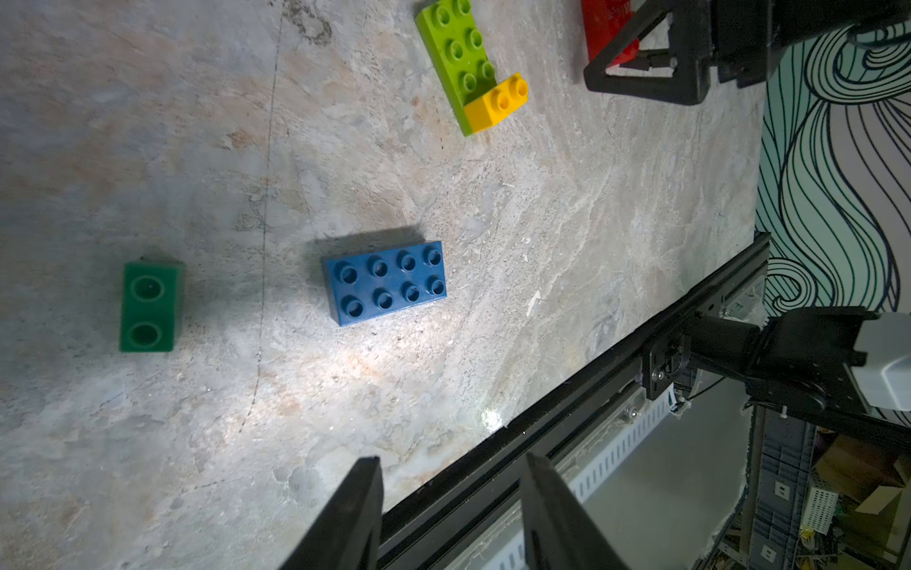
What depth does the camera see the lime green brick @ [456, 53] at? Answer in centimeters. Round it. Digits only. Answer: 18
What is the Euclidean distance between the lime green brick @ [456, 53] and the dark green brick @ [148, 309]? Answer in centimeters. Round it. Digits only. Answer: 19
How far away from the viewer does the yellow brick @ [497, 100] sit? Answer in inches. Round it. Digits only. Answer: 7
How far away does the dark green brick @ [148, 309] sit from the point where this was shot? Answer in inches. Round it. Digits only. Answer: 5
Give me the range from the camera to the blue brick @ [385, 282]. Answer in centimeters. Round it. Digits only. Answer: 17
